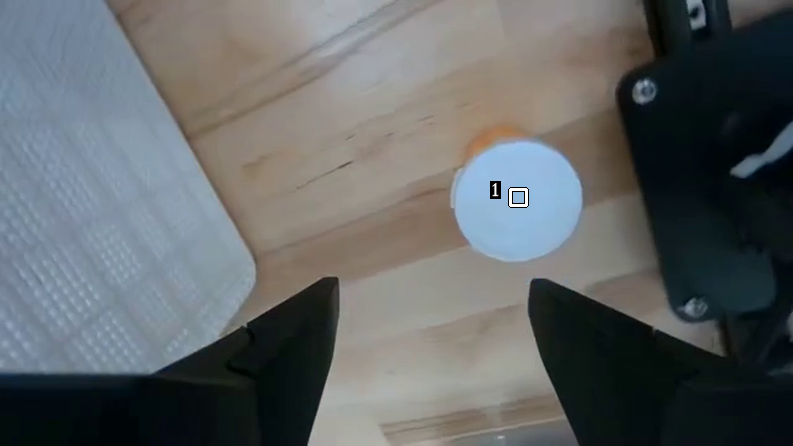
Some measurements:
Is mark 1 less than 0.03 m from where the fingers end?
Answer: No
